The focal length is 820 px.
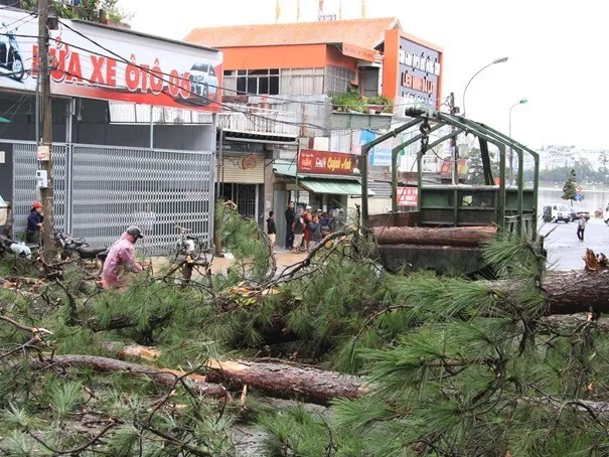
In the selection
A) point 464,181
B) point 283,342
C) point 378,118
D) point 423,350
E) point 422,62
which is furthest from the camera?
point 422,62

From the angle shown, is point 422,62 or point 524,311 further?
point 422,62

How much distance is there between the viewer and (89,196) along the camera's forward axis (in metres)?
18.5

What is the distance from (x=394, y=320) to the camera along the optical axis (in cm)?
585

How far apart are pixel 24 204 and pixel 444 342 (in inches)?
591

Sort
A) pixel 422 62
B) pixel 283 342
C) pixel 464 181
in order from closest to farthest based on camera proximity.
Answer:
pixel 283 342
pixel 464 181
pixel 422 62

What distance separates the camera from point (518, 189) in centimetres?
1036

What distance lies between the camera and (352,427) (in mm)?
3699

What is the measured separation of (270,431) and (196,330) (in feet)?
9.11

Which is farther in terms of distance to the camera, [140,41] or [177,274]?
[140,41]

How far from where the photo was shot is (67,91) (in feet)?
58.6

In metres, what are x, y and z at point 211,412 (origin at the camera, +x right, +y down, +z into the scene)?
(-0.53, 1.06, 4.74)

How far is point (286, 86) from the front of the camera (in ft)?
114

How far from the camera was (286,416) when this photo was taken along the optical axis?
5.13 metres

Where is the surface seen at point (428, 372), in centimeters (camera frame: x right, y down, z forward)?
(49, 57, 326)

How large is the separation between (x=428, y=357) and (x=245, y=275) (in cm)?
558

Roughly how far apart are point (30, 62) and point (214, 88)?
6406 mm

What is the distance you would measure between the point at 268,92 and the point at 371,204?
697cm

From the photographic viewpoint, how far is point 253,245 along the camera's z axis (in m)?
8.72

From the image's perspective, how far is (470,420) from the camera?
333 cm

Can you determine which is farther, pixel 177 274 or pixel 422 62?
pixel 422 62

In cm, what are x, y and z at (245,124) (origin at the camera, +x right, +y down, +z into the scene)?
(-186, -327, 2571)

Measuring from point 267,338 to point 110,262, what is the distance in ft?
9.31
